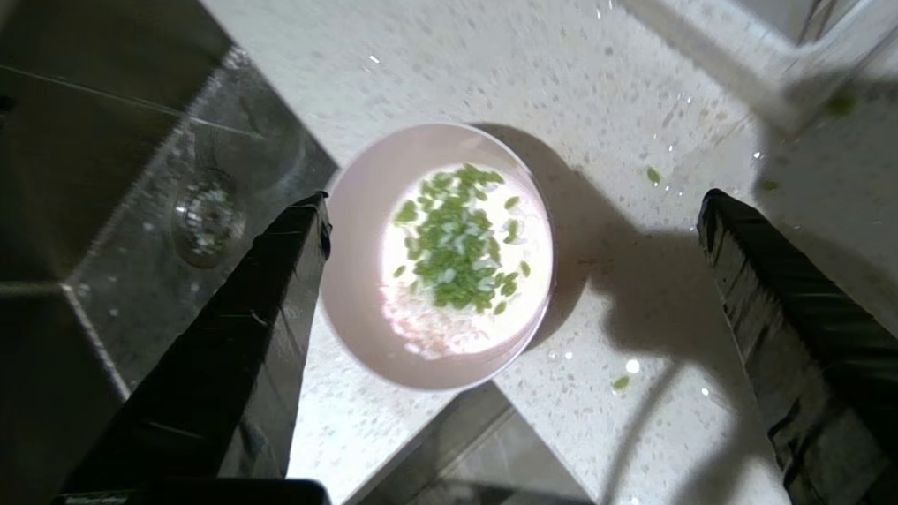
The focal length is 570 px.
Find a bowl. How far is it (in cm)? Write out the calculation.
Position in the image: (425, 148)
Edges: (427, 390), (450, 124)
Apparent span = √((450 − 427)² + (390 − 124)²) = 267 px
Physical span ≈ 13.2 cm
Distance = focal length × physical span / apparent span = 570 × 13.2 / 267 = 28.2 cm
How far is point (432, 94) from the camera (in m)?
0.30
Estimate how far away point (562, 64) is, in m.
0.28
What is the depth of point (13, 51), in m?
0.49
